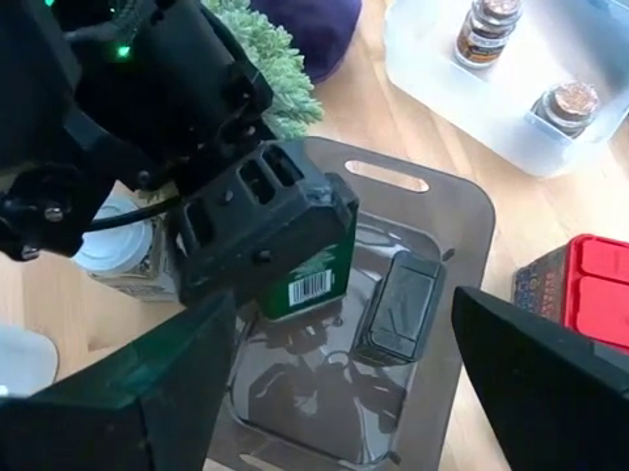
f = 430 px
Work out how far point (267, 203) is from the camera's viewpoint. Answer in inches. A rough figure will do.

5 inches

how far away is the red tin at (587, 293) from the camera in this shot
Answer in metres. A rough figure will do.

0.24 metres

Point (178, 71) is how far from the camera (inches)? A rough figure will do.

6 inches

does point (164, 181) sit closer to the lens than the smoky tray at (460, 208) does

Yes

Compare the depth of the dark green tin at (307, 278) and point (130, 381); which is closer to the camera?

Point (130, 381)

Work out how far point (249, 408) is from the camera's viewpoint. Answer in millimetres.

298 millimetres

